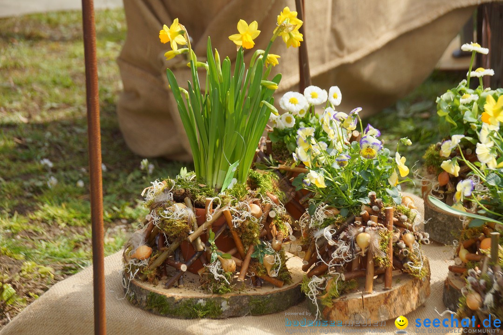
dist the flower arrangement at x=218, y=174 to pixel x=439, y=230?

37.4 cm

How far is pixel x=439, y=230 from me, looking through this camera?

119.9 cm

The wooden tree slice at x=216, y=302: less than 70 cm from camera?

no

